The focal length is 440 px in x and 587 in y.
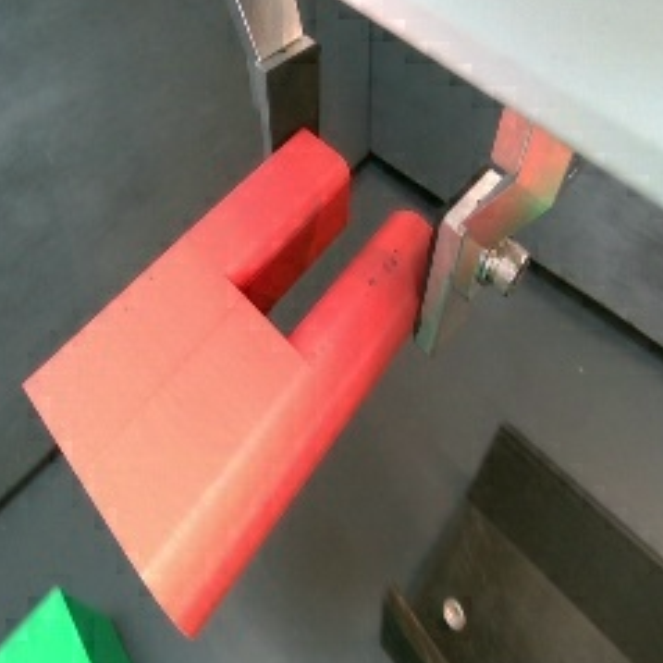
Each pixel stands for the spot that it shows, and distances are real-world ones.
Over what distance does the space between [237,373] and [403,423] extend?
0.613 ft

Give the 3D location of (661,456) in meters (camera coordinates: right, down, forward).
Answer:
(0.199, 0.056, 0.259)

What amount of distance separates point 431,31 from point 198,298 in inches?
3.19

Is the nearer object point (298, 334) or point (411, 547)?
point (298, 334)

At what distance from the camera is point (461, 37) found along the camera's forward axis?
0.221ft

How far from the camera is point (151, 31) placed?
30.8 centimetres

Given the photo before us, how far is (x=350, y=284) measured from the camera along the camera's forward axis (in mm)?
133

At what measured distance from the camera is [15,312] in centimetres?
27.2

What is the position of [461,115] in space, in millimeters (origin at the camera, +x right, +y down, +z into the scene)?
(106, -132, 354)

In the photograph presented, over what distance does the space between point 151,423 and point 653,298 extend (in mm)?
315

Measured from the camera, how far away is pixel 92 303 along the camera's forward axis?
0.961 ft

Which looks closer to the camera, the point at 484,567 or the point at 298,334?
the point at 298,334

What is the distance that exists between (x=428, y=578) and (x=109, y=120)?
29.9 centimetres

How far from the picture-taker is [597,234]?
0.302m

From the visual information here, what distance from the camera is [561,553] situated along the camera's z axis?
0.727 ft

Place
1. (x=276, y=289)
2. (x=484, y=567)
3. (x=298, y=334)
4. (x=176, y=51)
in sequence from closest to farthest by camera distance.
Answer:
(x=298, y=334) < (x=276, y=289) < (x=484, y=567) < (x=176, y=51)

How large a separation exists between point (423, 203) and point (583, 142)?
0.324 meters

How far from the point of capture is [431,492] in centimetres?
26.0

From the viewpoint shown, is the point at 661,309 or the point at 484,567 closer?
the point at 484,567

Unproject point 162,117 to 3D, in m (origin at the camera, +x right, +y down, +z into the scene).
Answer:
(-0.122, -0.116, 0.312)

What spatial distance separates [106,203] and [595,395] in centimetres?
34.0

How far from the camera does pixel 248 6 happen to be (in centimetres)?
13.5

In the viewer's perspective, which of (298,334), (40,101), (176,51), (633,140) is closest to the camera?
(633,140)
